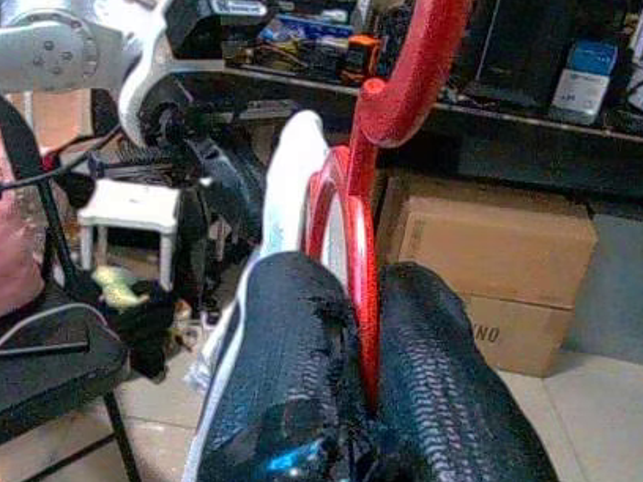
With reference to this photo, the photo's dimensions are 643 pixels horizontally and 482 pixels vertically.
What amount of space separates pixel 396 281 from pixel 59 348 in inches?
37.82

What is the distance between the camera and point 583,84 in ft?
4.43

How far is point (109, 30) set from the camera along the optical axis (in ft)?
1.15

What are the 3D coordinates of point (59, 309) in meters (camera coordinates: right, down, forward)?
(-0.421, 0.109, 1.004)

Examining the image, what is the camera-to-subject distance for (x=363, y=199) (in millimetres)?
92

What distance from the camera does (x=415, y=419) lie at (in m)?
0.07

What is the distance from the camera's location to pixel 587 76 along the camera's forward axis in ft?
4.41

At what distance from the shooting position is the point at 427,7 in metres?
0.06

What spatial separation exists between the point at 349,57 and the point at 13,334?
850mm

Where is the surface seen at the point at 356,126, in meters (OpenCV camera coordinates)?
(0.005, -0.016, 0.088)

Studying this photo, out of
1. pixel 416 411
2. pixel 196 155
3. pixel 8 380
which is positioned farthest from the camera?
pixel 8 380

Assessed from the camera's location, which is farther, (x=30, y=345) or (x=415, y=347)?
(x=30, y=345)

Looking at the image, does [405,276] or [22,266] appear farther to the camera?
[22,266]

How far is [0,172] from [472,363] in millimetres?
990

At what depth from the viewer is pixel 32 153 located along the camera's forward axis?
3.252 feet

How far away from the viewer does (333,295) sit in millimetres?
77

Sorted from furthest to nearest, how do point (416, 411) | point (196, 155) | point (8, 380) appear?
point (8, 380), point (196, 155), point (416, 411)

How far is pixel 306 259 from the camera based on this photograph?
86 millimetres

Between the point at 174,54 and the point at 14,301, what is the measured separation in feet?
2.54

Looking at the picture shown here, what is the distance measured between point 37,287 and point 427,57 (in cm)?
106.3

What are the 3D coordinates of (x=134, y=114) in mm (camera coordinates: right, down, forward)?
(-107, -73, 356)

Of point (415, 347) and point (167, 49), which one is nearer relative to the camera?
point (415, 347)

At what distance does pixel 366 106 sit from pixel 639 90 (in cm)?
154.6
